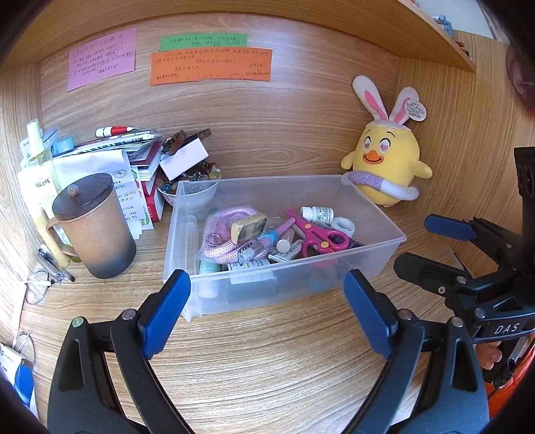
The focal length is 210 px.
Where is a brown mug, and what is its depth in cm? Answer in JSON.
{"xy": [104, 253], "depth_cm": 18.4}
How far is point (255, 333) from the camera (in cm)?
18.3
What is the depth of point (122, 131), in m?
0.26
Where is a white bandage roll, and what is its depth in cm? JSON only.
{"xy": [344, 225], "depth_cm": 29.7}
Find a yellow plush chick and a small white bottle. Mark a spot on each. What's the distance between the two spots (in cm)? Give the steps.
Yellow plush chick: at (385, 162), depth ~ 32.7 cm
Small white bottle: at (316, 214), depth ~ 30.8 cm
Gap in the image plane ~ 17.4 cm
Depth gap = 32.7 - 30.8 = 1.9 cm
Straight-line distance = sqrt(gap in the image plane**2 + depth gap**2) = sqrt(17.4**2 + 1.9**2) = 17.5 cm
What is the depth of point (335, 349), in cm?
16.9
